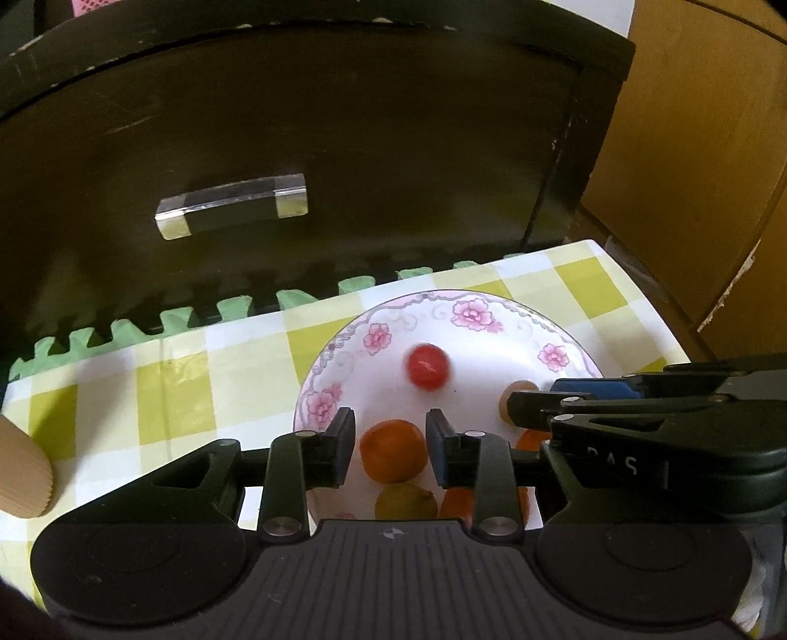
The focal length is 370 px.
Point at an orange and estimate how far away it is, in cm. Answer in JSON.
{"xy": [392, 447], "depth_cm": 16.7}
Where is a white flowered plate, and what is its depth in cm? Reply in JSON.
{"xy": [496, 340], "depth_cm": 22.9}
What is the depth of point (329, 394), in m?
0.191
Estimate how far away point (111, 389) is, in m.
0.195
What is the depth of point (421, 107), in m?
0.184
